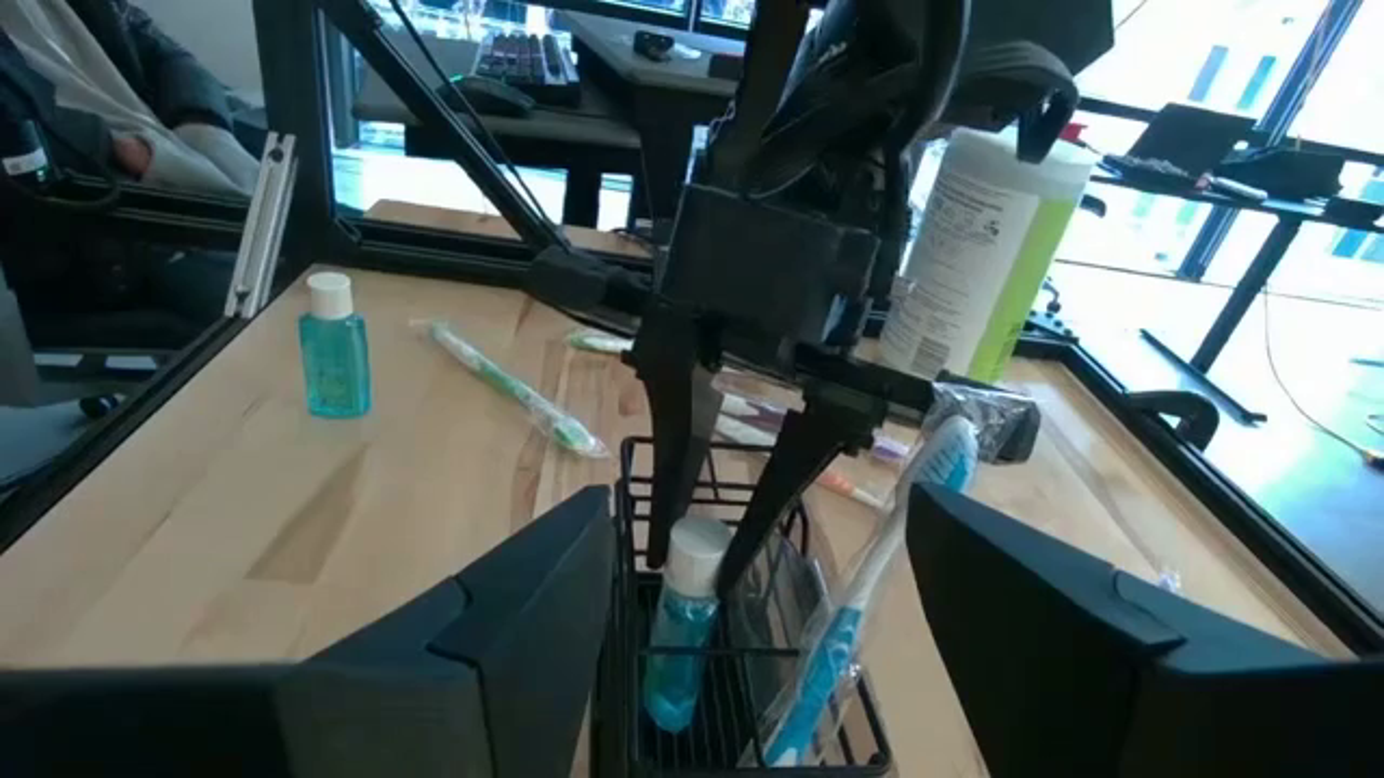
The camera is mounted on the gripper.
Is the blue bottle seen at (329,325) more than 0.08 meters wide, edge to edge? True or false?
false
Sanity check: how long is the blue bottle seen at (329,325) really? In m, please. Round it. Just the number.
0.09
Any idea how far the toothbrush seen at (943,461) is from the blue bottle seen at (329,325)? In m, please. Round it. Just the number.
0.36
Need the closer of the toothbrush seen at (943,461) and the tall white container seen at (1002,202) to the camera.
toothbrush
